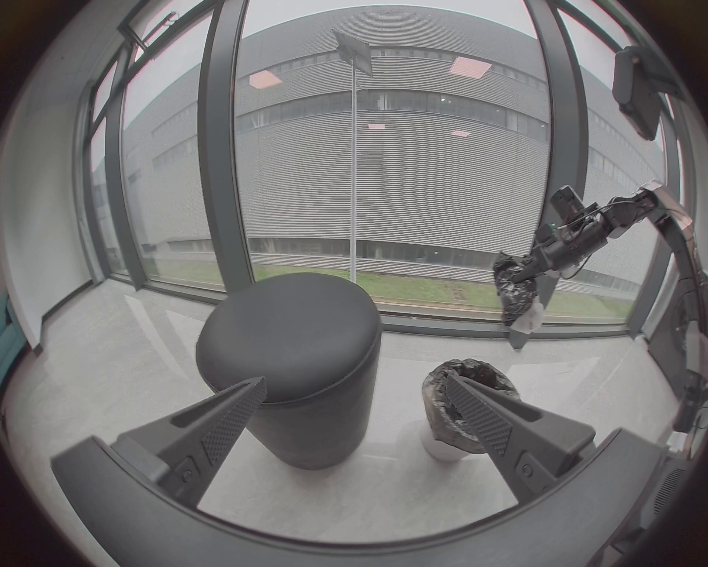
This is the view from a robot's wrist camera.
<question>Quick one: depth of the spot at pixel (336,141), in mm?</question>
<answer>564 mm.</answer>
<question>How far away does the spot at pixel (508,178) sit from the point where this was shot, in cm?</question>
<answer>I'd estimate 49.7 cm.</answer>
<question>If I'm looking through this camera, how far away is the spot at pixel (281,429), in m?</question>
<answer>Maybe 0.178 m.</answer>
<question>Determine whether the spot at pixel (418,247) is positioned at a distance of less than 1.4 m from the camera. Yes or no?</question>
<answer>yes</answer>
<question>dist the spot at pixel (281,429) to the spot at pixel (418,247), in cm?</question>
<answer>I'd say 67.6 cm.</answer>
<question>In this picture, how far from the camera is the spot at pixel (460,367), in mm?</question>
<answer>Close to 416 mm.</answer>
